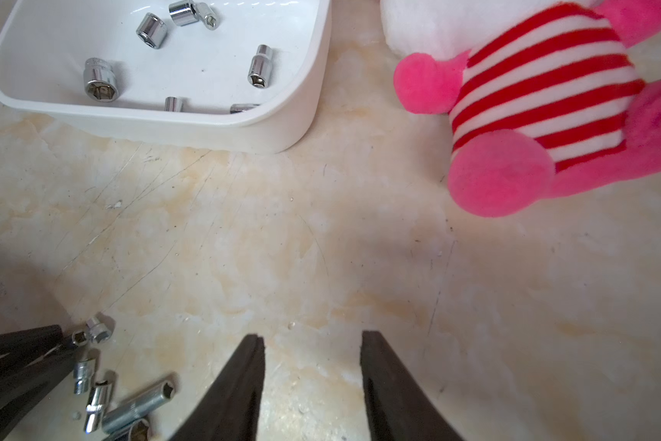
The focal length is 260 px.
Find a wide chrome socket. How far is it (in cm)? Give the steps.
Pixel: (151, 29)
Edges: (145, 43), (160, 19)
Size in pixels = √((160 − 145)² + (43 − 19)²) = 28 px
Actual size ≈ 2.5 cm
Distance = focal length × actual size / size in pixels = 260 × 2.5 / 28 = 23.2 cm
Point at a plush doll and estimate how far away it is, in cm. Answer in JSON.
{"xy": [515, 59], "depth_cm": 12.4}
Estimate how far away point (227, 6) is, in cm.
24.8
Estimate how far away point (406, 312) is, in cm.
16.4
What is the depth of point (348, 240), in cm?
18.1
